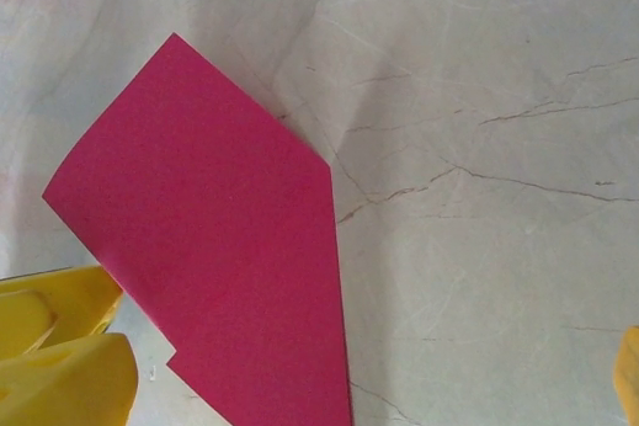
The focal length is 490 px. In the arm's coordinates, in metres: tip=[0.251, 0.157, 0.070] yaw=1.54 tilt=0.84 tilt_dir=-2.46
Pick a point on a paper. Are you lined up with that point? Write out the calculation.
Paper: at (225, 249)
Where the gripper would land if it went straight down: (496, 317)
Offset right in the image ≈ -0.104 m
Offset up in the image ≈ 0.021 m
Image right, in the arm's axes = (cos(yaw), sin(yaw)) = (cos(1.54), sin(1.54)) = (0.031, 1.000)
Image up, in the arm's axes = (-sin(yaw), cos(yaw)) = (-1.000, 0.031)
Move = offset right × image right + offset up × image up = -0.104 × (0.031, 1.000) + 0.021 × (-1.000, 0.031) = (-0.024, -0.103) m
Target = tip + move = (0.251, 0.157) + (-0.024, -0.103) = (0.227, 0.054) m
Length of the move = √((-0.024)² + (-0.103)²) = 0.106 m
Lined up (within 0.02 m)? 0.106 ≥ 0.02, so no
